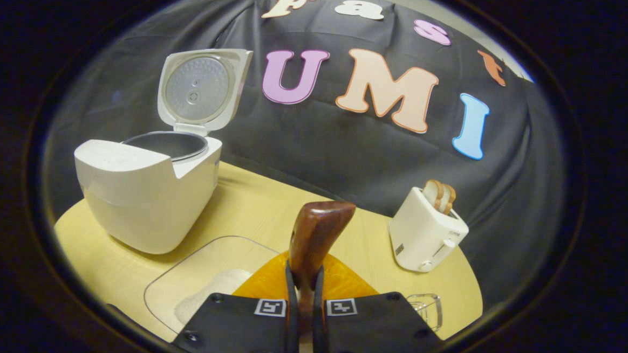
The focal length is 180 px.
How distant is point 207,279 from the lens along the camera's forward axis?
182mm

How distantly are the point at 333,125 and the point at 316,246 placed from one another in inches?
23.77

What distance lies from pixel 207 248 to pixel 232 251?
0.048 meters

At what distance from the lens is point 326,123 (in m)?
0.628

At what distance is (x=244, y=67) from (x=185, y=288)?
1.497 feet

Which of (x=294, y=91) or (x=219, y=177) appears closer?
(x=219, y=177)

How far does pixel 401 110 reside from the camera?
1.805ft

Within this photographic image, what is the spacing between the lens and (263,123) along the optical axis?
67.6 cm

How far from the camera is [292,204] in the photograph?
1.582ft

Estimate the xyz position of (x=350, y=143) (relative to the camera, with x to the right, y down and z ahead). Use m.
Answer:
(0.138, -0.143, 0.633)

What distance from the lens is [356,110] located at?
23.18 inches

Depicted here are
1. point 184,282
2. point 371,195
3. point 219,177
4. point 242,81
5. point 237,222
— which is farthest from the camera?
point 371,195

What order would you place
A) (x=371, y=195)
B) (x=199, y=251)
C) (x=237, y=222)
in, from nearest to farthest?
1. (x=199, y=251)
2. (x=237, y=222)
3. (x=371, y=195)

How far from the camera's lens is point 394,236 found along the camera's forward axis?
41.5 centimetres

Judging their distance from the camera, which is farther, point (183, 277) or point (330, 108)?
point (330, 108)

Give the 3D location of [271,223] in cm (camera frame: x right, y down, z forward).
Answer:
(-9.8, 12.3, 37.5)

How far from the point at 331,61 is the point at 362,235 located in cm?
70.1

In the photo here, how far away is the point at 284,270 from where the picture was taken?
0.328 feet

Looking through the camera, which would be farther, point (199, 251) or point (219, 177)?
point (219, 177)

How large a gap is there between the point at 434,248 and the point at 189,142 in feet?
1.942

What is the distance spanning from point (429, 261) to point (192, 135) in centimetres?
62.0

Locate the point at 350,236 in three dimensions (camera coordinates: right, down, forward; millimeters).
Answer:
(94, 170, 407)

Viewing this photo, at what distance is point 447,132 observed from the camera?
1.705 feet
